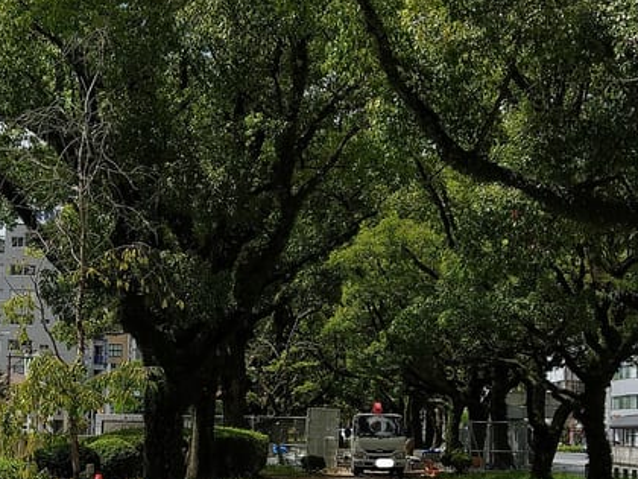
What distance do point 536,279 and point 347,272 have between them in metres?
16.0

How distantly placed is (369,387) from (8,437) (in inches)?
2074

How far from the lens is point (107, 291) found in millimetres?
20695

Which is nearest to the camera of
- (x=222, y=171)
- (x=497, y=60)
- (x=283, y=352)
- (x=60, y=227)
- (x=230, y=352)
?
(x=497, y=60)

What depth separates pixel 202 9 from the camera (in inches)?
862

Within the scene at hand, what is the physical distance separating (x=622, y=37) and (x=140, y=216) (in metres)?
8.78

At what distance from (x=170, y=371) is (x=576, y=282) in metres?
9.66

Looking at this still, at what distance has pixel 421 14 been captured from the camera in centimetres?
1730

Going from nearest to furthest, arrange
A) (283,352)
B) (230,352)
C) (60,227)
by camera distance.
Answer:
(60,227), (230,352), (283,352)

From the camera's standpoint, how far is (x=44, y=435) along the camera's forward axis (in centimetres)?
1676

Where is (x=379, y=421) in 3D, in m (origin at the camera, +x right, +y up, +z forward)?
(2.20, -6.80, 48.29)

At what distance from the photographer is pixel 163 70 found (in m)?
22.6

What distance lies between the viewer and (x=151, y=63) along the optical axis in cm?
2164

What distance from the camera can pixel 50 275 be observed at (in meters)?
18.2

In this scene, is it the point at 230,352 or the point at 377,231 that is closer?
the point at 230,352

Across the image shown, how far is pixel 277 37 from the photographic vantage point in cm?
2244

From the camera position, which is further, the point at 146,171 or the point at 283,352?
the point at 283,352

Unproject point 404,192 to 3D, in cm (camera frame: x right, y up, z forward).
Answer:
(202, 111, 3134)

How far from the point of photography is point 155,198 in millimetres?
22372

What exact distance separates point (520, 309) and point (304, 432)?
31.9 m

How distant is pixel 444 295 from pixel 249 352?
991 inches

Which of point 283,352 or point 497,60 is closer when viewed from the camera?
point 497,60

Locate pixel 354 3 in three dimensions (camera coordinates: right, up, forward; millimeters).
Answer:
(442, 3036, 16990)
